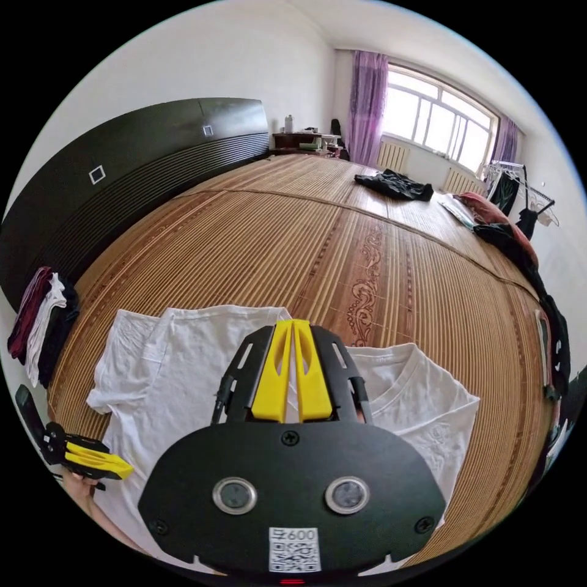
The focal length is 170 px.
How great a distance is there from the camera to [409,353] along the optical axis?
11.26 inches

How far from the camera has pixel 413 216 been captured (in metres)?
0.625

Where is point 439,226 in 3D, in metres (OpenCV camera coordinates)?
(0.696, -0.352, 0.597)

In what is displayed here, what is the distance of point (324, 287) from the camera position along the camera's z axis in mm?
388

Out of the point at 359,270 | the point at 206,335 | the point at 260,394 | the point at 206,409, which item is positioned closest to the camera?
the point at 260,394

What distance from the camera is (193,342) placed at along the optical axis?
30.9 cm

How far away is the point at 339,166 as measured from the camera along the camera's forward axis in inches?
44.68

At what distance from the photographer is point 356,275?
0.410 meters

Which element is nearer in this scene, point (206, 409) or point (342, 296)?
point (206, 409)

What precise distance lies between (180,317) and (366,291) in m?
0.432

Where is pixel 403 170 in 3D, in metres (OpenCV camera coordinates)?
(2.446, -2.901, 2.725)

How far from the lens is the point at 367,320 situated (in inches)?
13.40

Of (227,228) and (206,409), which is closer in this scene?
(206,409)

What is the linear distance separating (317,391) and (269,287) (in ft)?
1.113

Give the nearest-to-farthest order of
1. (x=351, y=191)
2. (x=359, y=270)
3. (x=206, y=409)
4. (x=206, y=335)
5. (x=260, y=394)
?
(x=260, y=394), (x=206, y=409), (x=206, y=335), (x=359, y=270), (x=351, y=191)

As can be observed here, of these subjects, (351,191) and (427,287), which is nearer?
(427,287)

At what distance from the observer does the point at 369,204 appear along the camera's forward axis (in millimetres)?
651

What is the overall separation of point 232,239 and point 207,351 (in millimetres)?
345

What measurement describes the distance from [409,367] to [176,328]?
487 mm

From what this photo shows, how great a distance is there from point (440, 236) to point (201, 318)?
0.900 metres

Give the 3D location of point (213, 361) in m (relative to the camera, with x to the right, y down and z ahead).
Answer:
(-0.154, 0.116, 0.293)

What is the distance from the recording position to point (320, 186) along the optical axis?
0.755m

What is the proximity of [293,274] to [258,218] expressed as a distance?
297mm
